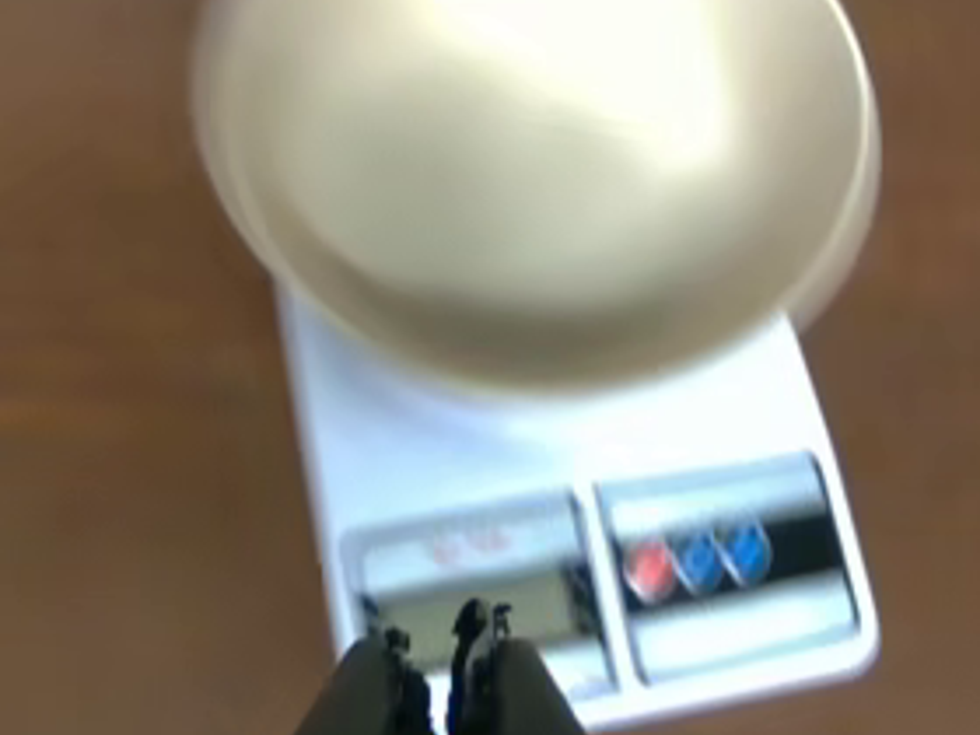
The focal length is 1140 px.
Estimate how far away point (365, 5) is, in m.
0.336
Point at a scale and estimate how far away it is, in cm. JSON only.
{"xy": [631, 509], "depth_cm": 32.6}
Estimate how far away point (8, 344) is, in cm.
35.1
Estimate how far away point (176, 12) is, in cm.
40.1
